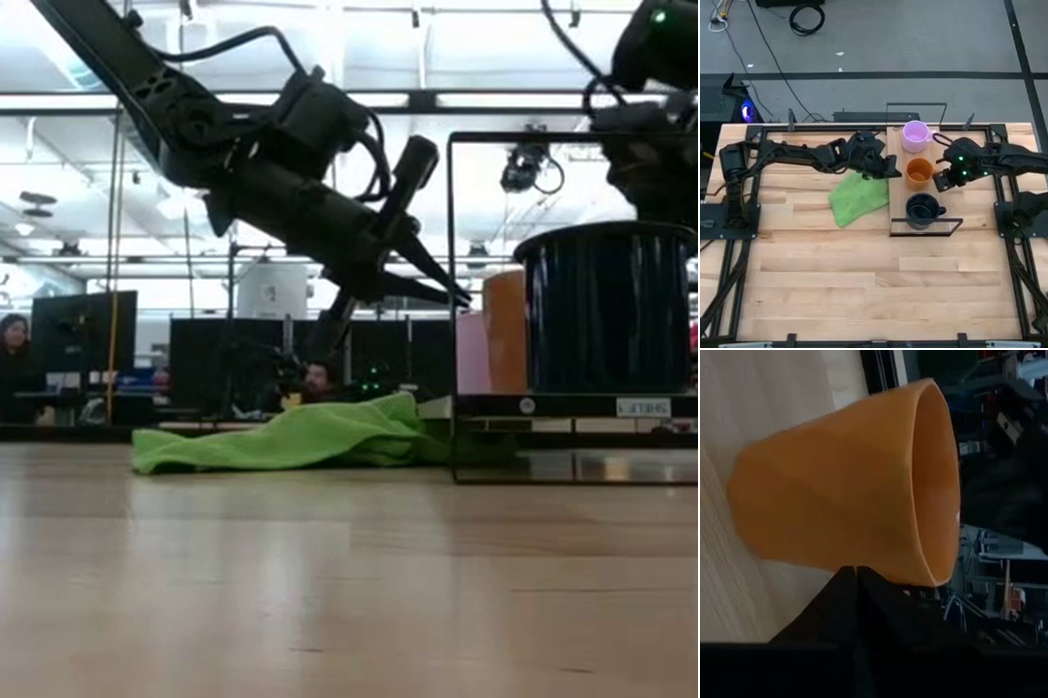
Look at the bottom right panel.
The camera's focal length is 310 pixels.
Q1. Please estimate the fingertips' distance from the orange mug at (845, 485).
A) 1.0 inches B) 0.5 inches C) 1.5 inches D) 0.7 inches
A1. C) 1.5 inches

